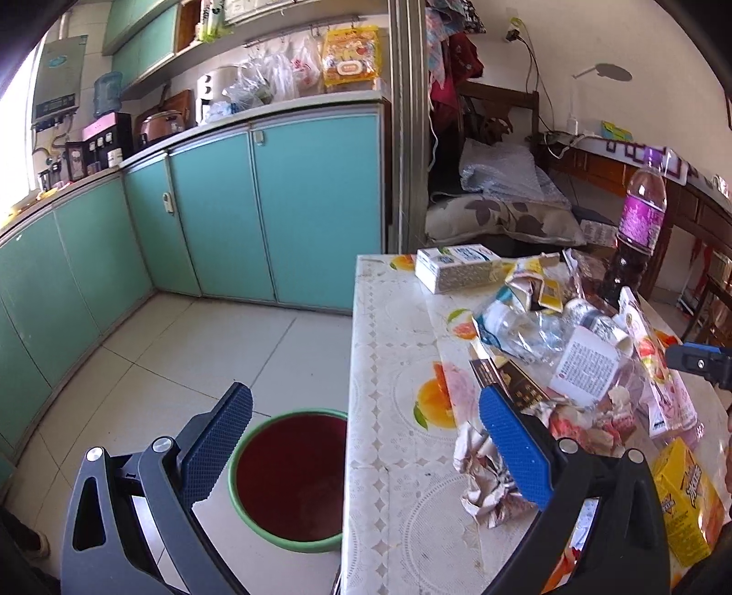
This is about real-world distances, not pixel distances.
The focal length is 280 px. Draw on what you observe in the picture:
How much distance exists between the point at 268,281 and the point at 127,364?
717 mm

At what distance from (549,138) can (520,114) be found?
0.242m

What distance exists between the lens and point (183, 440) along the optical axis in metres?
0.066

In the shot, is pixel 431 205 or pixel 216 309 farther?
pixel 216 309

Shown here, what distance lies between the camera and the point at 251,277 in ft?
3.403

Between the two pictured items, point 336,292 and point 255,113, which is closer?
point 255,113

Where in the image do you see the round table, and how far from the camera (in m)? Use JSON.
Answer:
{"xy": [392, 348], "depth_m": 0.267}

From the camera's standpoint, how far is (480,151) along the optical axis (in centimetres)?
82.8

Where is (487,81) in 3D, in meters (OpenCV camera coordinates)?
(0.520, -0.974, 0.828)

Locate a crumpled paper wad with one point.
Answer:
(485, 476)

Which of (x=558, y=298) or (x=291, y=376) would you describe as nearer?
(x=558, y=298)

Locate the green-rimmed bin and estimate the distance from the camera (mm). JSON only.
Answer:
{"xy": [292, 480], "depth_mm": 464}

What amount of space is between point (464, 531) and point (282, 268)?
97.1 centimetres

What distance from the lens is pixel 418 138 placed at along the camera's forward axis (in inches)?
17.95

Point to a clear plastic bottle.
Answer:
[526, 329]

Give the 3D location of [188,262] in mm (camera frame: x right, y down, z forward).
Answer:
(-792, -203, 1062)

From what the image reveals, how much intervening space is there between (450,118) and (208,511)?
129.8 cm

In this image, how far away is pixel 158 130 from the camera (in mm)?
899

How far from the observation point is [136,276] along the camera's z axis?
3.622 ft

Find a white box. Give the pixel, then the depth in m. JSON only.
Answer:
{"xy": [457, 267], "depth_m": 0.331}

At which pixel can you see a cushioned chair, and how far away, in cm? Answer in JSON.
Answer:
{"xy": [499, 206], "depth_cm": 66.4}

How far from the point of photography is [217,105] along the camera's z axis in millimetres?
648

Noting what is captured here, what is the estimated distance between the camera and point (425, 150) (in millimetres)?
467
